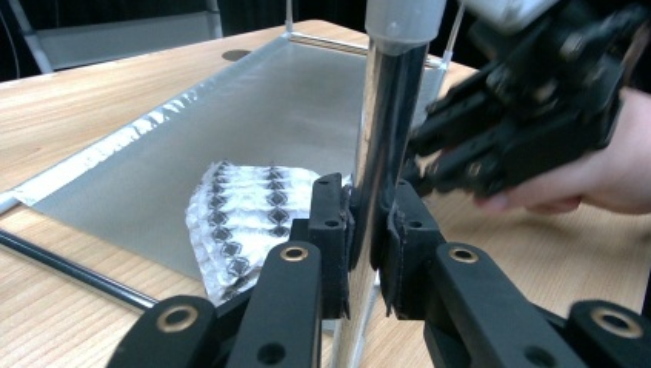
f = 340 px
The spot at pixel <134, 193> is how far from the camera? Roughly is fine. The spot at pixel <134, 193> sits about 0.26 m away.
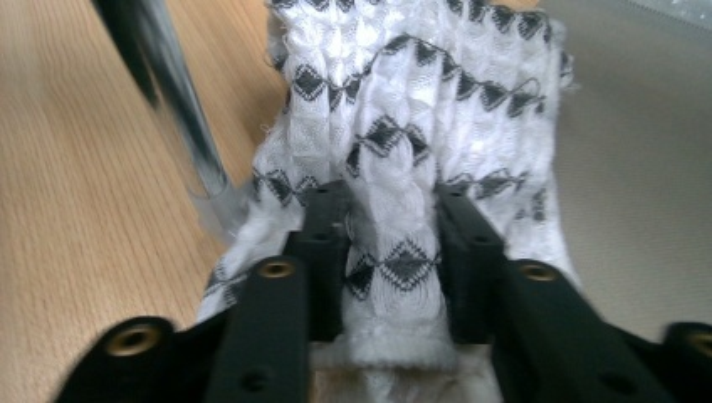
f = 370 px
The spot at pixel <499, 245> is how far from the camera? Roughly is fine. The spot at pixel <499, 245> sits about 0.07 m away.
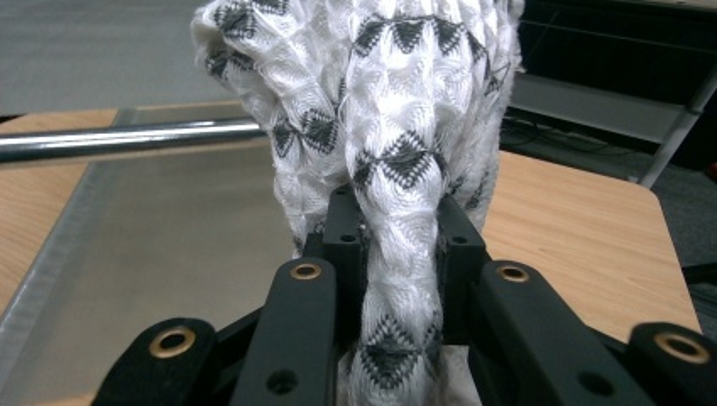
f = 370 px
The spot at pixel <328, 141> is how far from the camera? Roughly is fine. The spot at pixel <328, 141> sits about 0.10 m away.
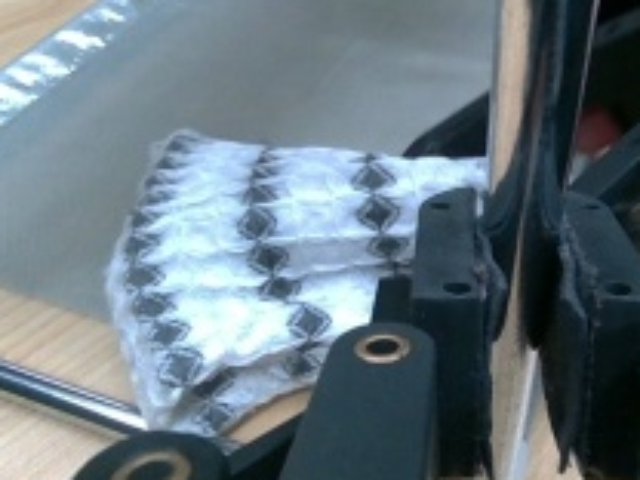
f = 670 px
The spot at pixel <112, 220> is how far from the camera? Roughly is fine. The spot at pixel <112, 220> sits about 0.27 m away.
